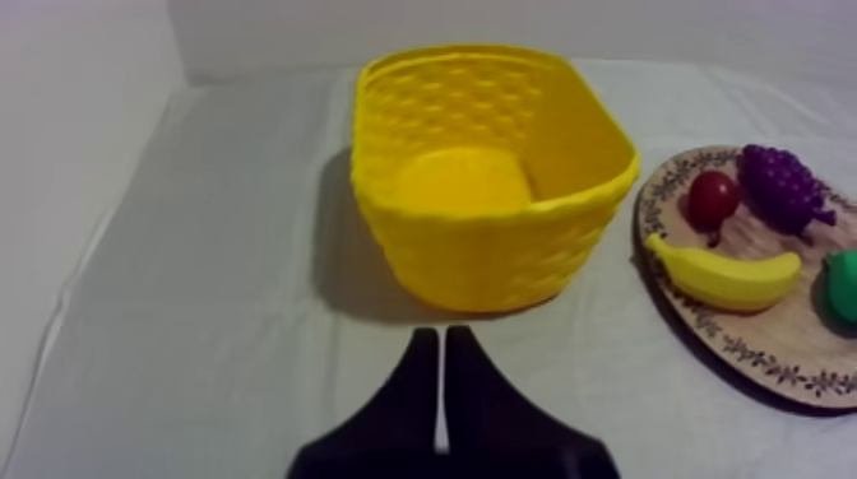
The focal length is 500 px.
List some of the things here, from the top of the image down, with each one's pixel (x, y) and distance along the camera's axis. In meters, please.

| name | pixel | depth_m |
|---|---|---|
| yellow basket | [534, 107] | 0.456 |
| purple toy grapes | [784, 191] | 0.385 |
| red toy fruit | [713, 196] | 0.389 |
| green toy fruit | [842, 265] | 0.316 |
| yellow toy banana | [709, 278] | 0.330 |
| round wooden board | [788, 349] | 0.310 |

